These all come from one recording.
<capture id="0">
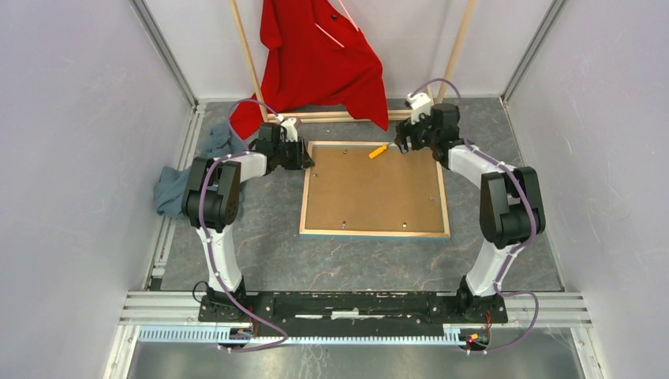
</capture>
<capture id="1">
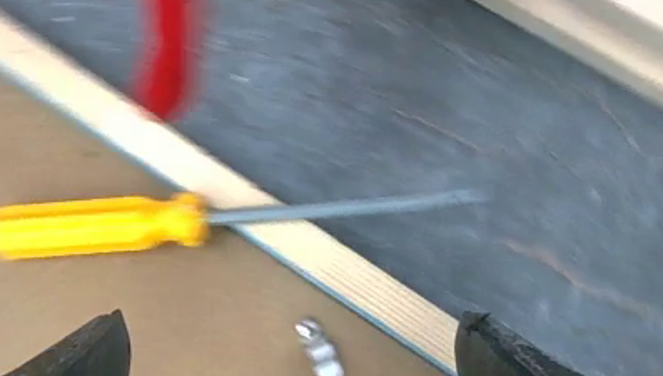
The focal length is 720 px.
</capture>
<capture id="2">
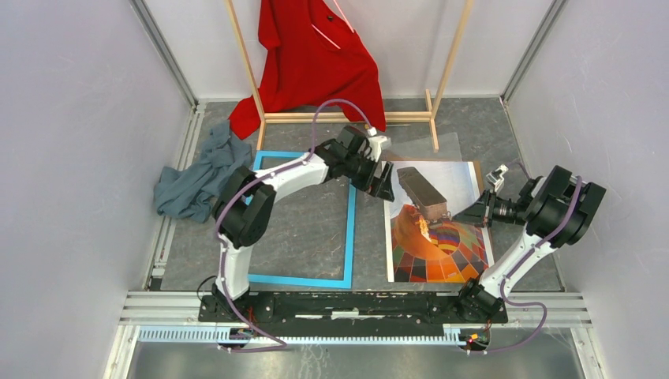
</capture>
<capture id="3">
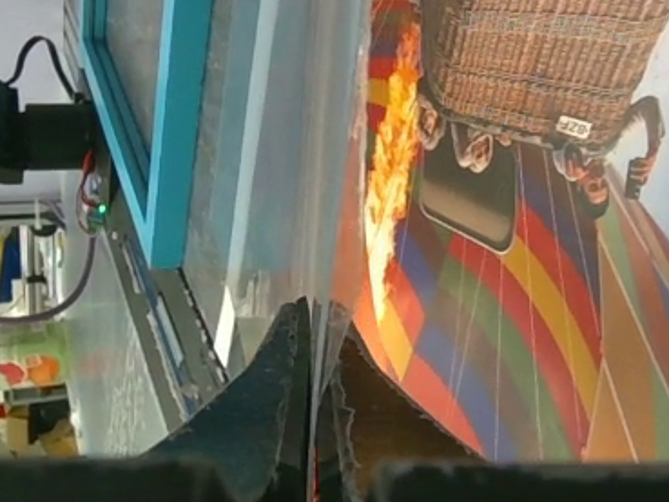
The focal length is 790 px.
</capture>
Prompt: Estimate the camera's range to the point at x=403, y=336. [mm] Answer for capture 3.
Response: 227 mm

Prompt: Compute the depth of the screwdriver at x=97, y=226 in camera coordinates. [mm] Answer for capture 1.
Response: 224 mm

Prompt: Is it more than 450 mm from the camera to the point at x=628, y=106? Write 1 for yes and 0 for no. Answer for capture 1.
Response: 0

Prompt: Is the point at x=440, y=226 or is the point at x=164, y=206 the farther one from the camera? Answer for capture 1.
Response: the point at x=440, y=226

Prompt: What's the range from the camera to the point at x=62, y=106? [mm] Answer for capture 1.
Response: 242 mm

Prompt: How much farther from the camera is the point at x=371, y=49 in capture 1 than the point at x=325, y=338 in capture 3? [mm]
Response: 157 mm

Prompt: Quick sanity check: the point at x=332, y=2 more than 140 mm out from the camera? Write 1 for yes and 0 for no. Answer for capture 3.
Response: 1

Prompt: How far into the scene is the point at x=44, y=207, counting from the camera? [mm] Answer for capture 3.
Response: 1051 mm

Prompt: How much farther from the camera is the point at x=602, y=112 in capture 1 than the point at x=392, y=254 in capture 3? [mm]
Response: 48 mm

